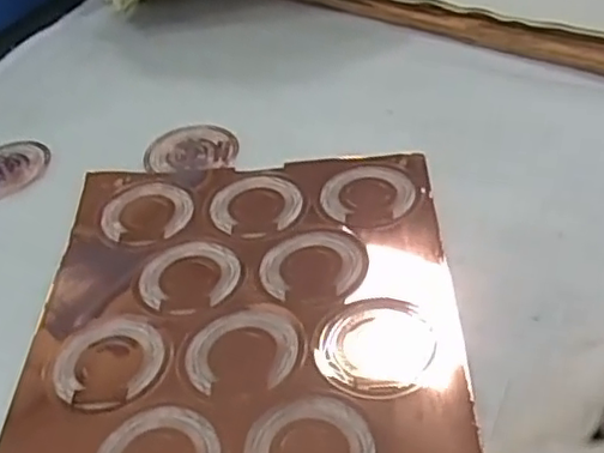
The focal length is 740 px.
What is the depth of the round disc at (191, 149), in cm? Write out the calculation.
Edges: (145, 152), (239, 145)
Real size: about 6.2 cm
Apparent size = sqrt((239 - 145)^2 + (152 - 145)^2) = 94 px
Distance from the camera = focal length * real size / apparent size = 740 * 6.2 / 94 = 48.8 cm
